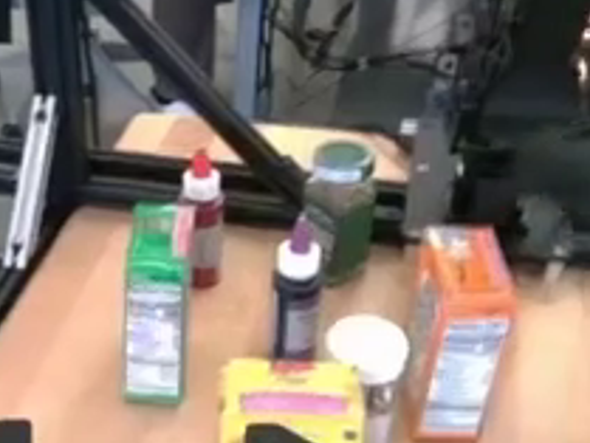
Please tell me the depth of the spot at (69, 105) as seen from the camera. Measure in mm. Answer: 790 mm.
Could you estimate how much farther the spot at (328, 86) is from the camera than the spot at (292, 221)? Measure in mm. Answer: 1680 mm.
Give me the range from the camera to the spot at (148, 340). Measure in mm. Answer: 599 mm.
How far does the spot at (390, 210) lie from the point of view of this shot? Measure in mm. Answer: 829 mm.
